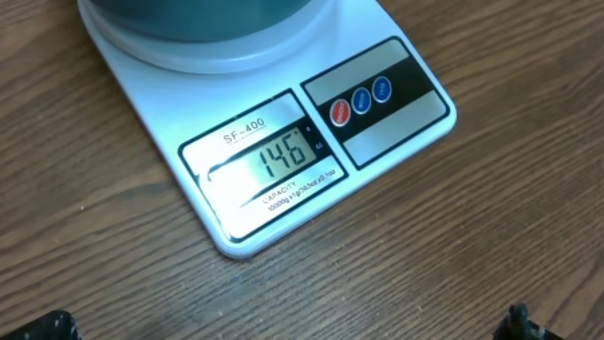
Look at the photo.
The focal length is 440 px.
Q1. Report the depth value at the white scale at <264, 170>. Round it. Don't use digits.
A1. twenty-two centimetres

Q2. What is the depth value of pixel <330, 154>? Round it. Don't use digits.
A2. twenty-two centimetres

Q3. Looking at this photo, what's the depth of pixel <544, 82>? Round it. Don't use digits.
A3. twenty-eight centimetres

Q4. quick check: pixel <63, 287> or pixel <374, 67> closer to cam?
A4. pixel <63, 287>

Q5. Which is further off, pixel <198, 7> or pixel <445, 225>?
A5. pixel <445, 225>

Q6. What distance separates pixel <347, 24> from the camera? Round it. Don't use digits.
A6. twenty-five centimetres

